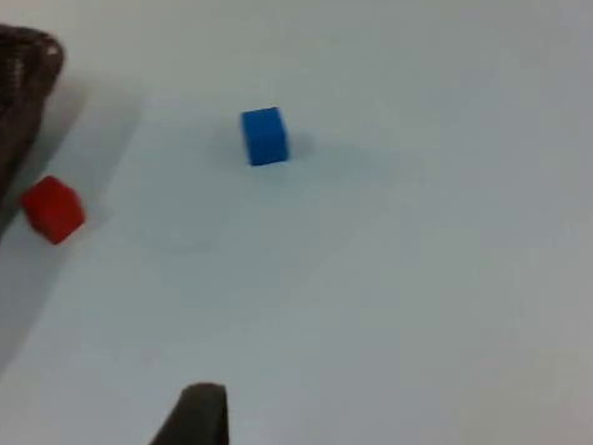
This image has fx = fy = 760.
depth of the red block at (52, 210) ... 19.3 in
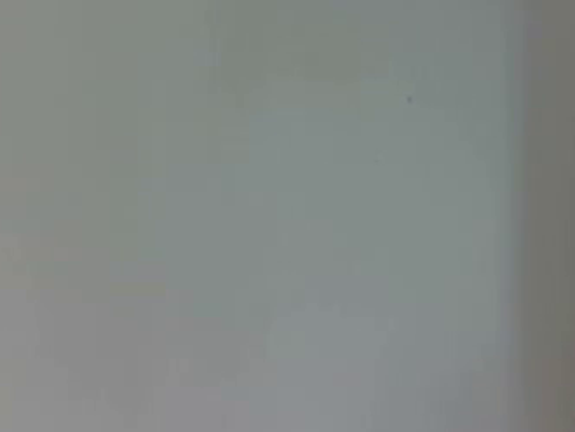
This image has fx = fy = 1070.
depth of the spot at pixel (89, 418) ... 9.9 in
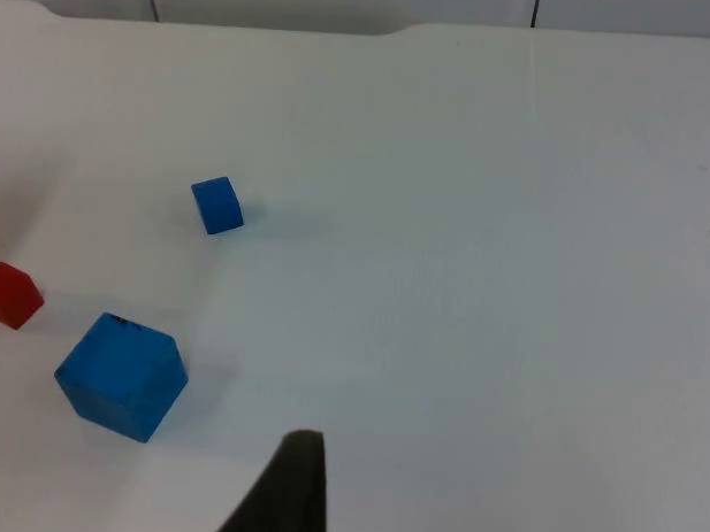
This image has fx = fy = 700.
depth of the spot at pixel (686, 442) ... 16.4 in
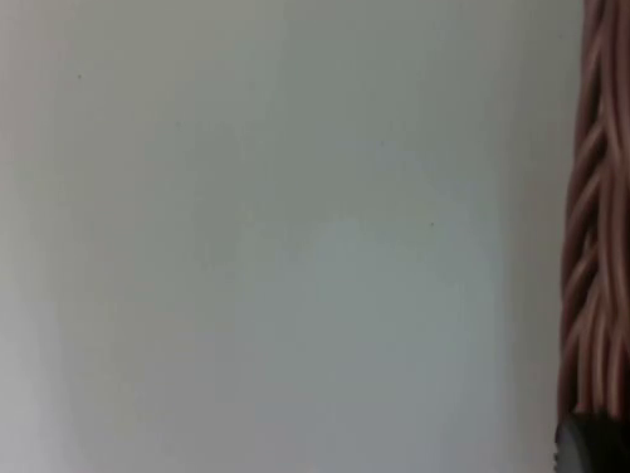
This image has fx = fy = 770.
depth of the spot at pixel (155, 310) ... 9.3 in
